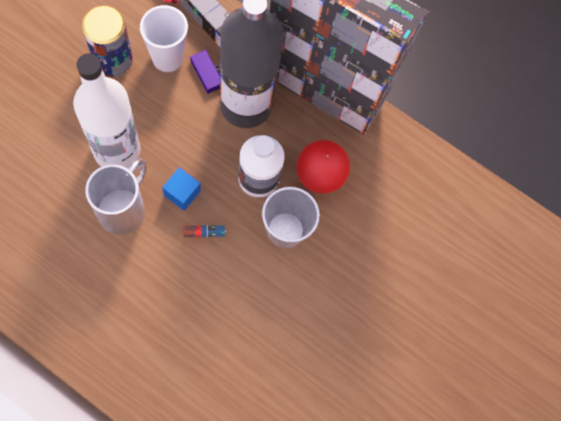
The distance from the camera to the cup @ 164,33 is 1.3 m.
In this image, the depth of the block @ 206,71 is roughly 1.3 m.
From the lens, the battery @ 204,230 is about 1.2 m away.
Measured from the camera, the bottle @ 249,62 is 1.1 m away.
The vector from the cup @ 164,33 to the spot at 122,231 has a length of 0.3 m.
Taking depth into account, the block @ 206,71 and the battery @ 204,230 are 0.3 m apart.
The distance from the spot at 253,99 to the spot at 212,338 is 0.4 m.
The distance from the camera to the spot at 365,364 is 1.2 m.
